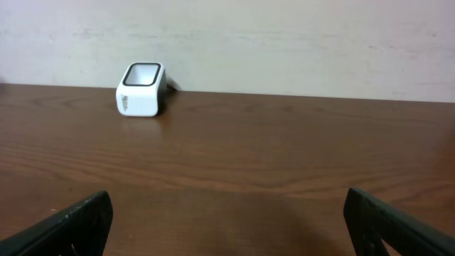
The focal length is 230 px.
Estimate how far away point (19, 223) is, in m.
0.28
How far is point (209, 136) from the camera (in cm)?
43.5
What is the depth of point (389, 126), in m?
0.46
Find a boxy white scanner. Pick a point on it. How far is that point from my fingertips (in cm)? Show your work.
Where the fingertips would meet: pixel (224, 212), depth: about 9.5 cm
Boxy white scanner: pixel (141, 89), depth: about 46.9 cm
Ahead = object depth - fingertip depth = 46.9 - 9.5 = 37.4 cm
Right of the fingertips: about -17.1 cm
Down from the fingertips: about -11.2 cm
Total distance = sqrt(ahead^2 + right^2 + down^2) = sqrt(37.4^2 + (-17.1)^2 + (-11.2)^2) = 42.6 cm
